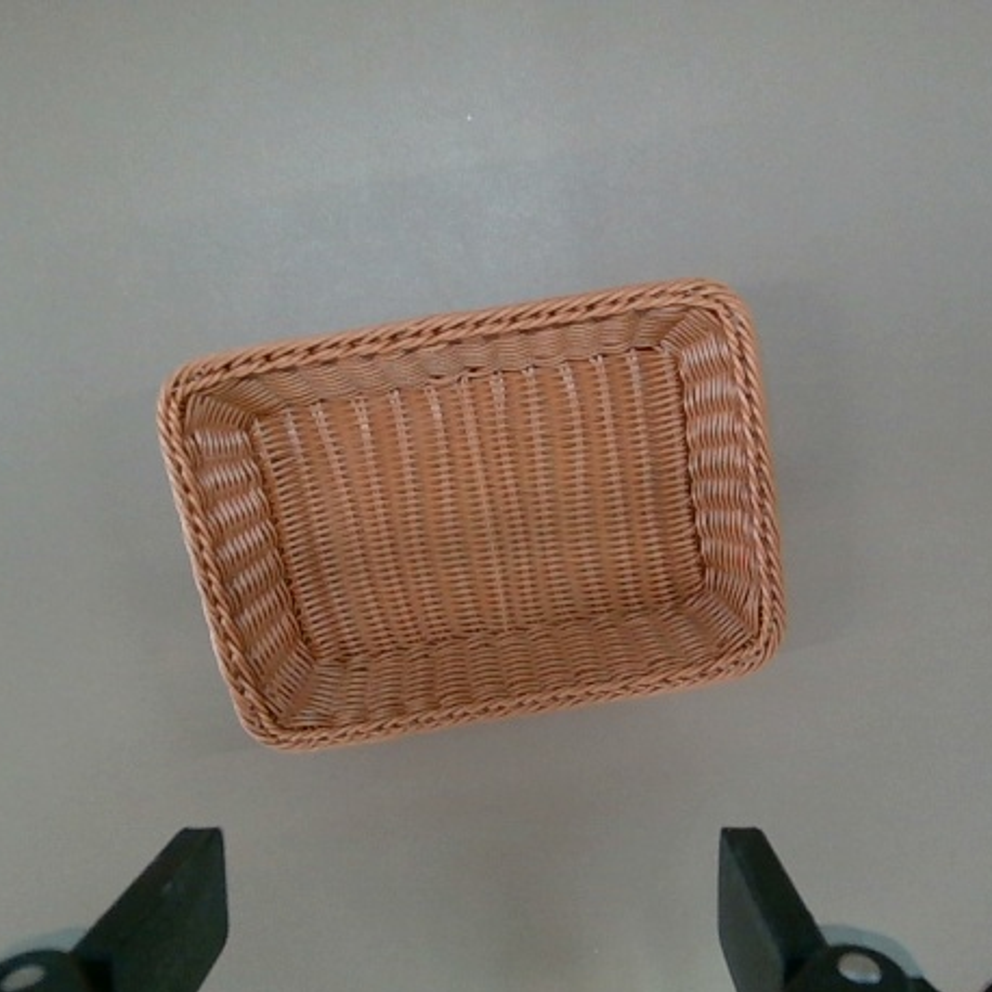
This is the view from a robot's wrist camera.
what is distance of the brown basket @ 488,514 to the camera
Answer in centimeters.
54.9 centimeters
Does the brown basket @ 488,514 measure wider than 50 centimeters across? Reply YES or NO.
NO
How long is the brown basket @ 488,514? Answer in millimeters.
341 millimeters
